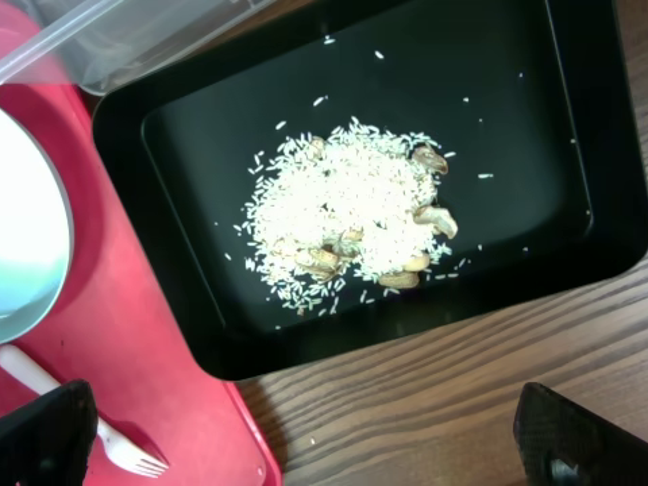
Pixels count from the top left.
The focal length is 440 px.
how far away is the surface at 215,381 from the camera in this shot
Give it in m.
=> 0.319
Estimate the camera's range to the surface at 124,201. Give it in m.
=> 0.249
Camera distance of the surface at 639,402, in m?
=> 0.303
